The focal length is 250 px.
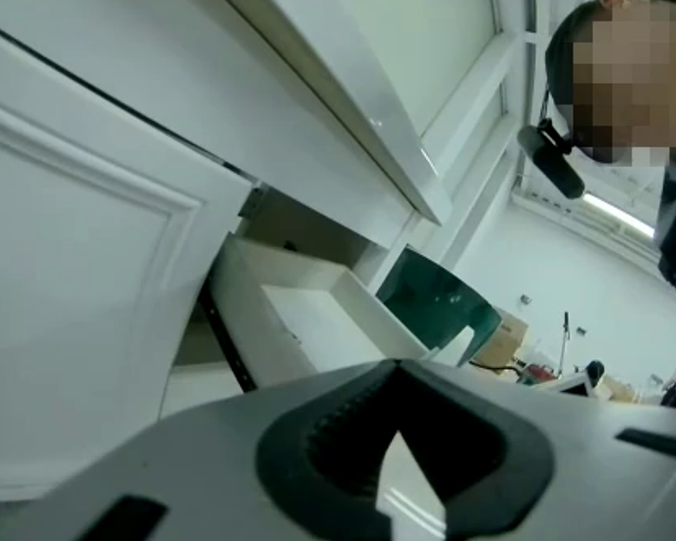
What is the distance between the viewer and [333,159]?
235 mm

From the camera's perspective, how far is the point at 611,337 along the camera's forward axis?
2.33 metres

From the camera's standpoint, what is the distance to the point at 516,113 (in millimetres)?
1745

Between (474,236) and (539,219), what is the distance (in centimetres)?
168.9

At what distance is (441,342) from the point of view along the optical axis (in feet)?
2.72

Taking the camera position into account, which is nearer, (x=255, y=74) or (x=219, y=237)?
(x=255, y=74)

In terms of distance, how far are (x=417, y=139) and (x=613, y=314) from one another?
15.370ft

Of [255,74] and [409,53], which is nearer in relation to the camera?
[255,74]

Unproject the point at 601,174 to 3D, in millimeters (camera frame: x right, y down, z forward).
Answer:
(2943, -1057, 1647)

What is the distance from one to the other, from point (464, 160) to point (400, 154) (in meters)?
2.15

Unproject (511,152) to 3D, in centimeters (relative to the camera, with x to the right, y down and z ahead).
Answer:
(213.8, -148.3, 236.5)

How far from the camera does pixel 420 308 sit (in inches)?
33.03

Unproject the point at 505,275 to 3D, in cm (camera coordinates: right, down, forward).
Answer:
(262.8, 13.4, 333.4)

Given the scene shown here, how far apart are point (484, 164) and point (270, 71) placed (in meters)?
2.45

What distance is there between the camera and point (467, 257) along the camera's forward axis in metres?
2.90

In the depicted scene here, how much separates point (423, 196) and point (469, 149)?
2.08 meters

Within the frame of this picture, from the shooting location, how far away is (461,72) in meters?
1.16

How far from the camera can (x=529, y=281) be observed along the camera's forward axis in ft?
10.24

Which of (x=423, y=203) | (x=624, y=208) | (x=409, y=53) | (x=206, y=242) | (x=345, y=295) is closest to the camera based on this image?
(x=206, y=242)

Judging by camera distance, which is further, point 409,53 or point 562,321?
point 562,321

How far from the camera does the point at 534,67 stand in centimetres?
131.3

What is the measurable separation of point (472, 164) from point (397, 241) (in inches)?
85.92

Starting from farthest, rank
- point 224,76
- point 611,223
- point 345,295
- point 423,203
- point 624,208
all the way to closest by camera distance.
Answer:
1. point 611,223
2. point 624,208
3. point 345,295
4. point 423,203
5. point 224,76
